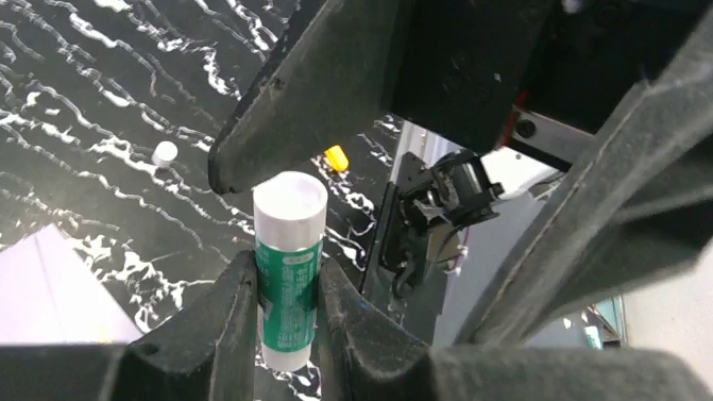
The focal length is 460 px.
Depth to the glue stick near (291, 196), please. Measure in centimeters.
Depth: 12.1 centimeters.
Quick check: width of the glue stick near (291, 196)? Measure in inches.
Looks like 0.7 inches.
